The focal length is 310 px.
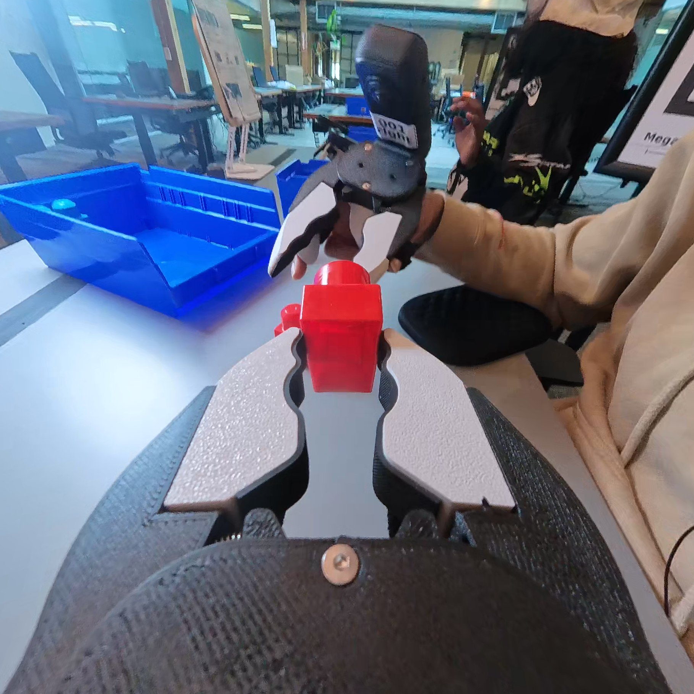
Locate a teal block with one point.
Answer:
(63, 205)

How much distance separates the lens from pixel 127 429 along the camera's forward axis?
25.1cm

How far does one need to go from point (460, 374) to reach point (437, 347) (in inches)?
1.47

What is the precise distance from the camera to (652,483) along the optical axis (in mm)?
220

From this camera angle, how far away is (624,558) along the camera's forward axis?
200 millimetres

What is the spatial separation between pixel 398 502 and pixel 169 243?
0.591 meters

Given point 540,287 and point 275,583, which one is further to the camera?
point 540,287

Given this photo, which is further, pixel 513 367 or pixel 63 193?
pixel 63 193

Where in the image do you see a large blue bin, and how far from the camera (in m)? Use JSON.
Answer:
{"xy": [94, 260], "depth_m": 0.361}

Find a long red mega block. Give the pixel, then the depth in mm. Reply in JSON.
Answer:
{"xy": [342, 336], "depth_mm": 118}

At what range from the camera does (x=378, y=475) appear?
75mm

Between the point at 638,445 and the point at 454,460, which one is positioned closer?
the point at 454,460

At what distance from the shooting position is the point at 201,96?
3002 mm

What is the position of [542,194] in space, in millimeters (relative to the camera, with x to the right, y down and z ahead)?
(561, -438, 908)

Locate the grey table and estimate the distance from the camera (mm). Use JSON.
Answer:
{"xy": [94, 403], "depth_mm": 267}

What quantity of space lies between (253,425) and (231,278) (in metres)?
0.373

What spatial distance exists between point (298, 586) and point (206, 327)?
0.355 metres

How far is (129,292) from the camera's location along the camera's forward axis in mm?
376

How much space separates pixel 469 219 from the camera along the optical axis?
0.351 meters

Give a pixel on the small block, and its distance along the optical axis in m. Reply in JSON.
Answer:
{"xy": [290, 316], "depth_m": 0.292}

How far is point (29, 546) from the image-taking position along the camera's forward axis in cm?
18.4

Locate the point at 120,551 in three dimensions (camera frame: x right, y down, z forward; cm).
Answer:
(-4.0, 3.6, 5.3)
